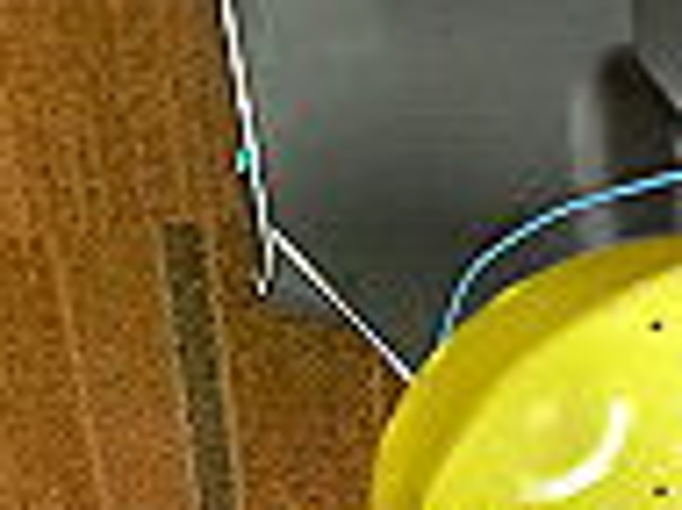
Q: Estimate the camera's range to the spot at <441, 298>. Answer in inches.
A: I'd say 16.1 inches.
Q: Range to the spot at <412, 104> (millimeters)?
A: 394 millimeters, roughly.
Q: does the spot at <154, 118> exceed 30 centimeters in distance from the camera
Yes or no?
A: yes
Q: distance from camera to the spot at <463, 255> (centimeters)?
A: Depth: 40.6 centimeters.
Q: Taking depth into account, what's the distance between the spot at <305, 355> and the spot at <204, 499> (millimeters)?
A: Roughly 222 millimeters in a straight line.
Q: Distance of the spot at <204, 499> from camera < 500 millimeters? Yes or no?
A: no
